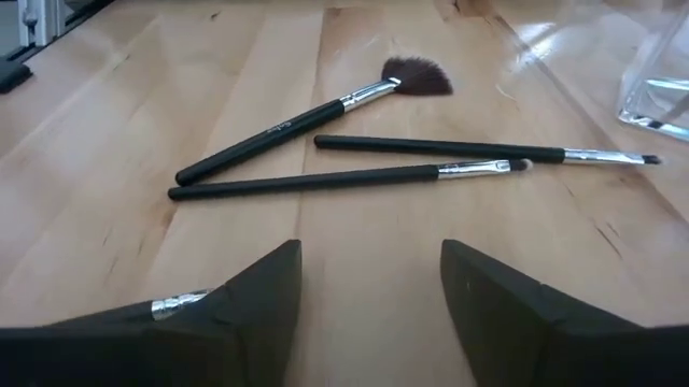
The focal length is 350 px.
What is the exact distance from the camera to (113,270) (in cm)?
11.5

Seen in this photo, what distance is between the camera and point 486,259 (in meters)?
0.09

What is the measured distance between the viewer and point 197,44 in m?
0.24

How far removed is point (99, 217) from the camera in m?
0.13

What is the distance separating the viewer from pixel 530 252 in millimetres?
116

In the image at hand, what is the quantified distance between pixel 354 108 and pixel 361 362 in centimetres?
12.5

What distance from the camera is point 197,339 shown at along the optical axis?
4.3 cm

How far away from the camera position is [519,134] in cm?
16.1

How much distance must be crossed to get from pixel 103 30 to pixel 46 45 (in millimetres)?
39

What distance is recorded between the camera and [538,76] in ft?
0.66

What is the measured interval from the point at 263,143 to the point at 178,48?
141 millimetres

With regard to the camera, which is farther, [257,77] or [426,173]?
[257,77]

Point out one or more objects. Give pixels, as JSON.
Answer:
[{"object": "clear container", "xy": [659, 90]}]

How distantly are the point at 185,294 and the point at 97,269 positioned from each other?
1.35 inches

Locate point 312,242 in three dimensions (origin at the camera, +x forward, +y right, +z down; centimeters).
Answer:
(12.1, -1.0, 1.6)

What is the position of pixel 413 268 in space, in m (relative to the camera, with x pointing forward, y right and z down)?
(0.113, 0.023, 0.023)

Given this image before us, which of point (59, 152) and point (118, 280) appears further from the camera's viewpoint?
point (59, 152)

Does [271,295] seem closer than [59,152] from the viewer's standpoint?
Yes
